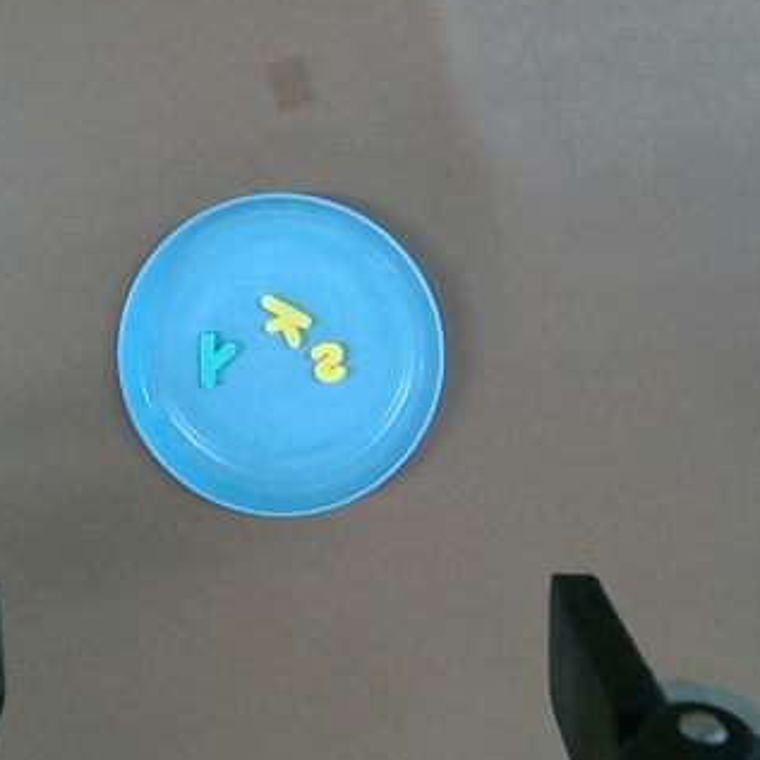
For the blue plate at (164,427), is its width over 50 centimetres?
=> no
